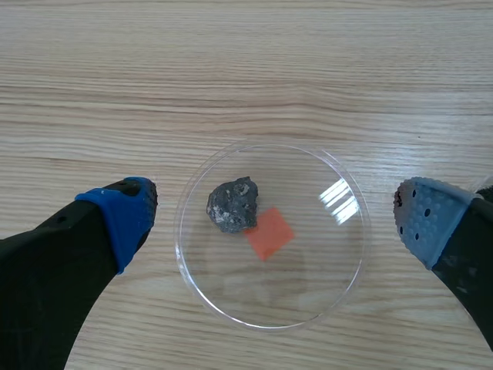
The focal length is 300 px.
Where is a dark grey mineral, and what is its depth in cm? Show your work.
Location: (232, 204)
Endpoints: (226, 183), (241, 230)
Size in pixels = √((241 - 226)² + (230 - 183)²) = 49 px
Real size ≈ 2.6 cm
Depth = focal length × real size / size in pixels = 300 × 2.6 / 49 = 15.9 cm
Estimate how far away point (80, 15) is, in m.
0.21
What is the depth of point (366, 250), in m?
0.15
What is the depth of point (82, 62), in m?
0.20
